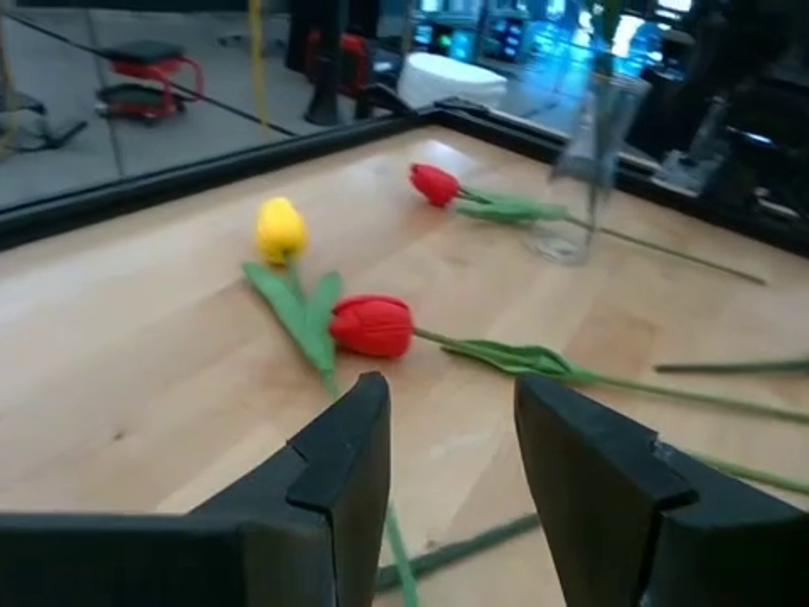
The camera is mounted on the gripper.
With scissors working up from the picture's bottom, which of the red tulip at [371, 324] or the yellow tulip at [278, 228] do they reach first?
The red tulip.
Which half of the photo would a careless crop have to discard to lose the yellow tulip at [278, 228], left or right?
Left.
